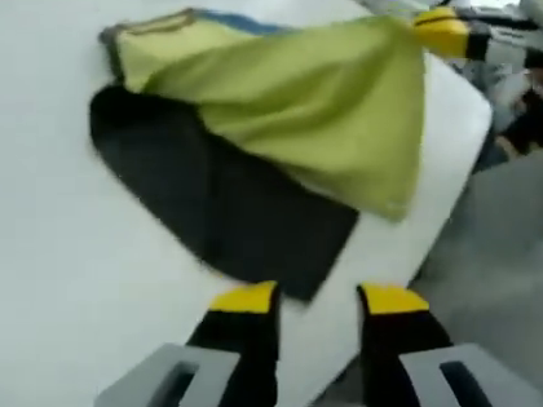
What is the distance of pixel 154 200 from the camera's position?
0.581 ft

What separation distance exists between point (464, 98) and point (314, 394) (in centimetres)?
66.5

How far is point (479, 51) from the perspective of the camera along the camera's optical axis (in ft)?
0.45

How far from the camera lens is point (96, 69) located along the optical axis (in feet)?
0.77

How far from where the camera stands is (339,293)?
17.8 cm

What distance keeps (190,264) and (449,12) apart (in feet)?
0.90

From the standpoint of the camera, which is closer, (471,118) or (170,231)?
(170,231)

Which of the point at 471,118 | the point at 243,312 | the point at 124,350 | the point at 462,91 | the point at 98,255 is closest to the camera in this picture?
the point at 243,312

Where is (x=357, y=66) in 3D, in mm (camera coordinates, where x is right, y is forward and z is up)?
(62, 181, 102)

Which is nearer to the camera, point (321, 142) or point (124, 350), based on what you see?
point (124, 350)

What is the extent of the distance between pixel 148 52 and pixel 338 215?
0.746ft

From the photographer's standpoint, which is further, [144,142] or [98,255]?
[144,142]

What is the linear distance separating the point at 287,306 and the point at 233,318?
0.09 meters

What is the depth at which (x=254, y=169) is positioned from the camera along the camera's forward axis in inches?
8.46

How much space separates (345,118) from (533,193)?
0.26 meters

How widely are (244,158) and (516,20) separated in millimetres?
271

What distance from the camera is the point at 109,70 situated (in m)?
0.23

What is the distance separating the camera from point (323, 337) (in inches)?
6.25

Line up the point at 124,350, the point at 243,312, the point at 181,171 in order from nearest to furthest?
the point at 243,312
the point at 124,350
the point at 181,171

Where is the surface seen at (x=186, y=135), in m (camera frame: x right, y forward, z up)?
(-0.067, 0.202, 0.051)

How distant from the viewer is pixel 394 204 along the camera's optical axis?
0.725ft

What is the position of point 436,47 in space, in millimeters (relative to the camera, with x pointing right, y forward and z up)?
(121, 155, 116)

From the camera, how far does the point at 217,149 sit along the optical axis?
0.21 meters
